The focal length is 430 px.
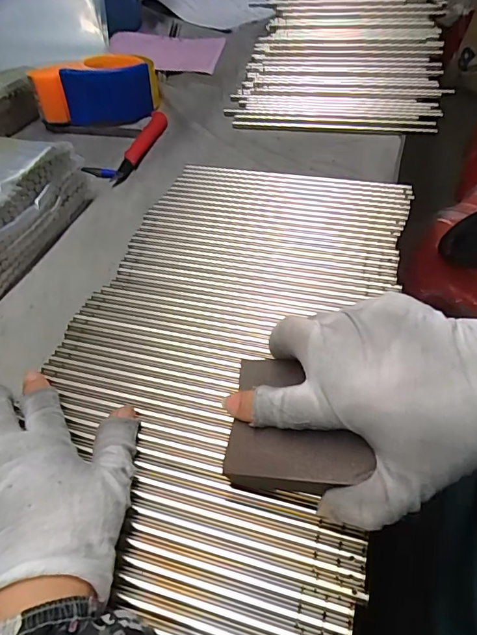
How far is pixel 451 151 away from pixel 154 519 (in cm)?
150.2

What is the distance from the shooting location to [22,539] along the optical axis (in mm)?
190

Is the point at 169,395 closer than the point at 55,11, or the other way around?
the point at 169,395

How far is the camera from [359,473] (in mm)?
208

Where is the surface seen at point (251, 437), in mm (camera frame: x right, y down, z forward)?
(7, 64, 232)

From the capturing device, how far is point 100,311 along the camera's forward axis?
340 mm

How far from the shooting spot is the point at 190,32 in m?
0.74

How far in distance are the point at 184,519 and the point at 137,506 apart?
2.8cm

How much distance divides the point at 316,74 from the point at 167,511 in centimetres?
54.6

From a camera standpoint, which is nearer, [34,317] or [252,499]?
[252,499]

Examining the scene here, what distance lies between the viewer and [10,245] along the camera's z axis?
0.36 m

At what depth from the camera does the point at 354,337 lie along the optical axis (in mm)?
209

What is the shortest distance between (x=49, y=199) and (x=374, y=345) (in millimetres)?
323

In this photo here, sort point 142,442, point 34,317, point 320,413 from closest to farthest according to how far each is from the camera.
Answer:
point 320,413
point 142,442
point 34,317

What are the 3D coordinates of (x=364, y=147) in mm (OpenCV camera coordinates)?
(136, -183, 465)

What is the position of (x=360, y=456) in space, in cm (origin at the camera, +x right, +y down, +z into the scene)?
(6.0, 6.8, 21.1)

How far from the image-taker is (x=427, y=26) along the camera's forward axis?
1.907 ft

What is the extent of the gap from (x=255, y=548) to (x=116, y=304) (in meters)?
0.21

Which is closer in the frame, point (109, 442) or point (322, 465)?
point (322, 465)

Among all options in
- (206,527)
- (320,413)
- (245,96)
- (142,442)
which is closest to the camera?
(320,413)

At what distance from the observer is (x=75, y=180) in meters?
0.42

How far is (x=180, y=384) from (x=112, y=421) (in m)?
0.05

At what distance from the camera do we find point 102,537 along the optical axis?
205 mm
